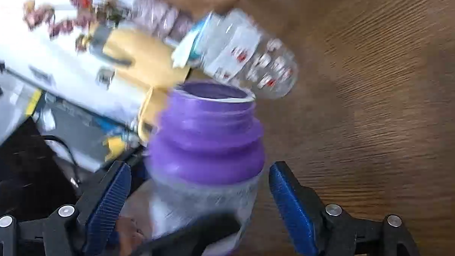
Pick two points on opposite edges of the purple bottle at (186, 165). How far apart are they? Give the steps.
Actual span: about 5.8 cm
Edges: (148, 156), (257, 183)
Apparent span = sqrt((257 - 148)^2 + (183 - 156)^2) = 112 px
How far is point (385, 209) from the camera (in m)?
0.10
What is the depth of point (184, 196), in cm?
10.5
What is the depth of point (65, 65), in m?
1.48
